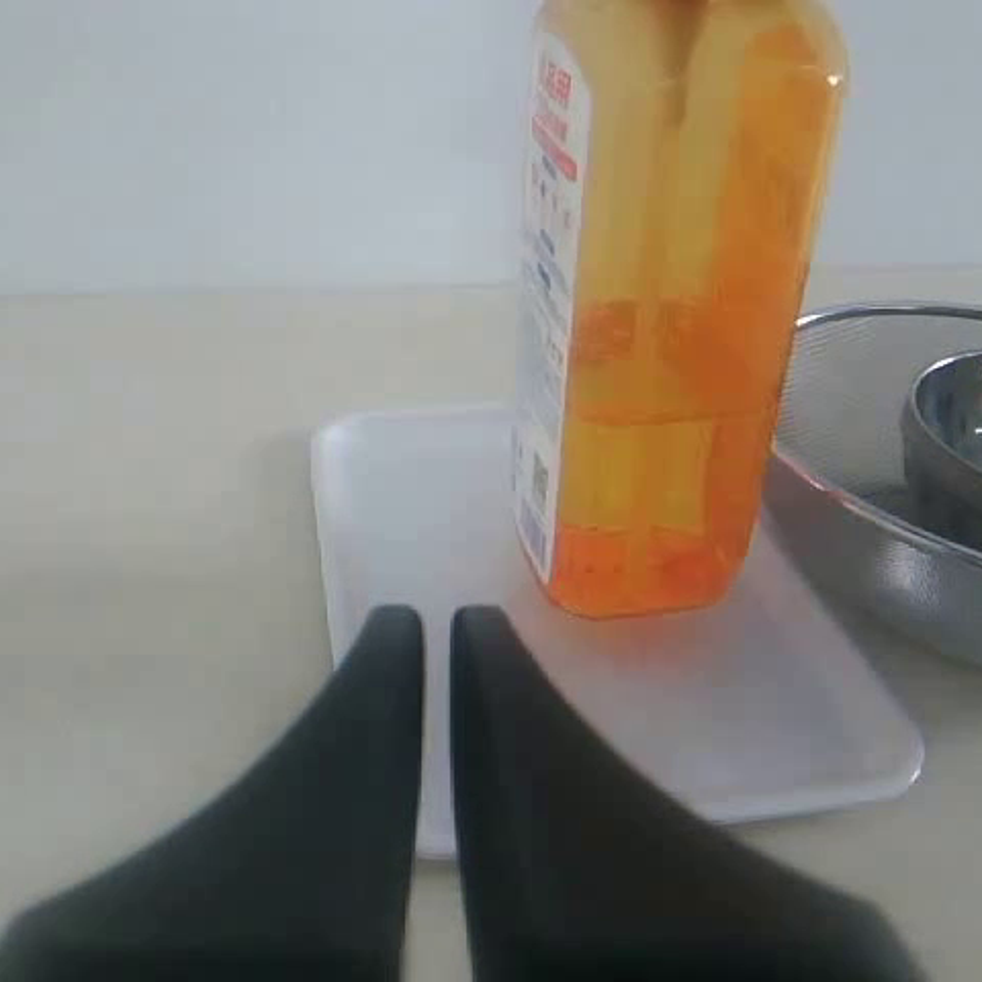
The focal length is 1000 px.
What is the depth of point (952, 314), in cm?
49.7
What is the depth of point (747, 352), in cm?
30.3
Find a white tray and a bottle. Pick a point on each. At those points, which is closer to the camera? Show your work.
White tray: pixel (747, 704), depth ≈ 37.2 cm
Bottle: pixel (684, 113), depth ≈ 27.6 cm
Compare the depths: 27.6 < 37.2
Closer to the camera: bottle
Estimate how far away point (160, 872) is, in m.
0.06
